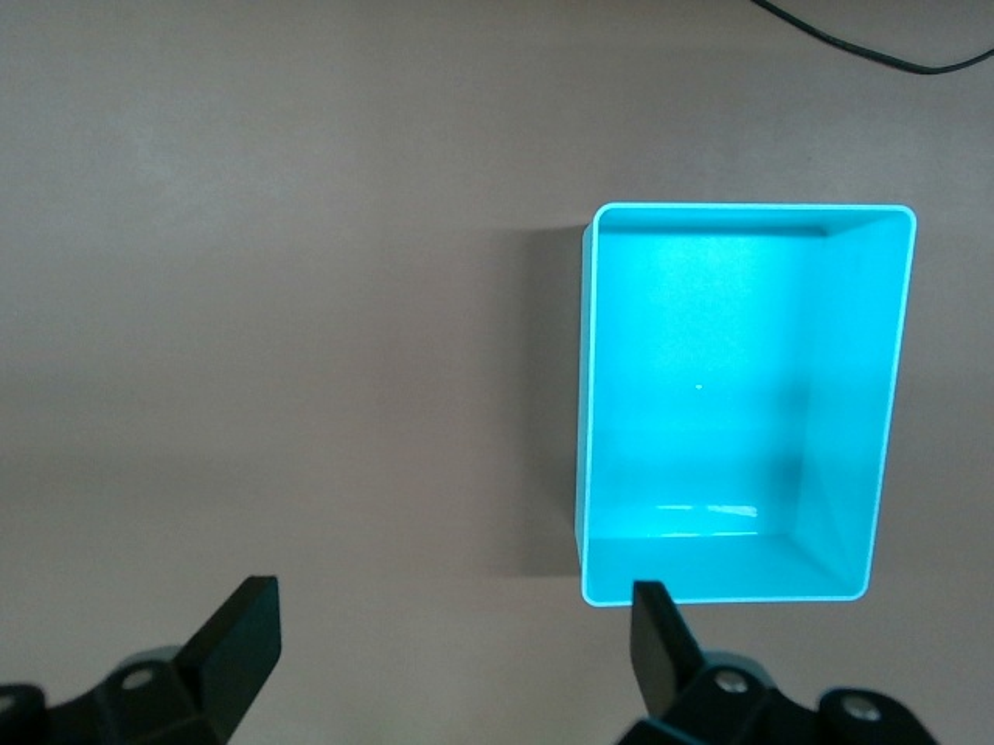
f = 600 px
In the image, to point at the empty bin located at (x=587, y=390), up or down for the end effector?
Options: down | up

up

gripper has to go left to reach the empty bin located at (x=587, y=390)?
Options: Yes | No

No

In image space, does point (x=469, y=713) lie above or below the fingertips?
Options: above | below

below

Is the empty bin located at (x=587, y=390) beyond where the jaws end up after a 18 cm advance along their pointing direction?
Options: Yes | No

Yes

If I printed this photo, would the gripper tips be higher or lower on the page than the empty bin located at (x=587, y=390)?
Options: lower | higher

lower

